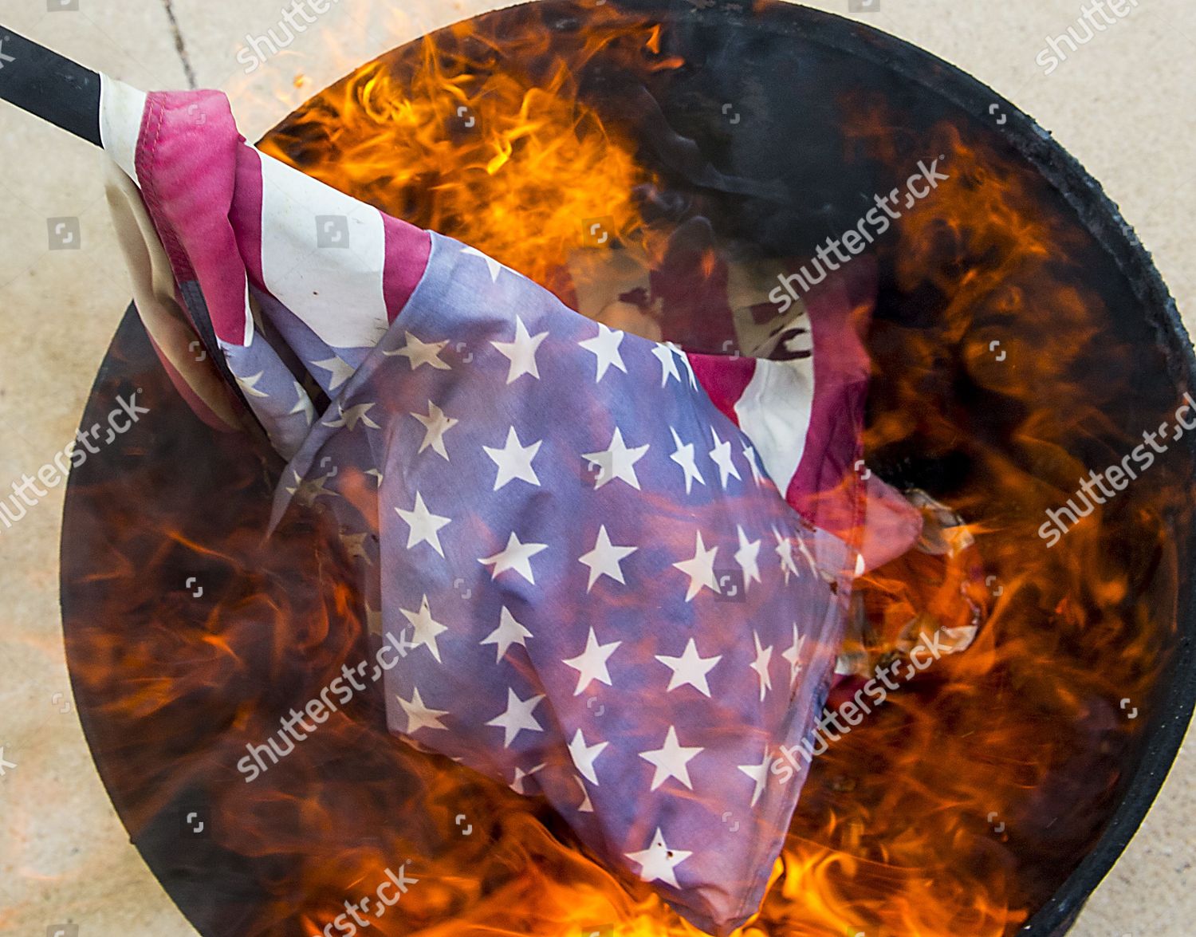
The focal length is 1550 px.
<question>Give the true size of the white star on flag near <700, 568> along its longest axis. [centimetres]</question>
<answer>4.8 centimeters</answer>
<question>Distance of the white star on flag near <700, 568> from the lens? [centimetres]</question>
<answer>104.9 centimeters</answer>
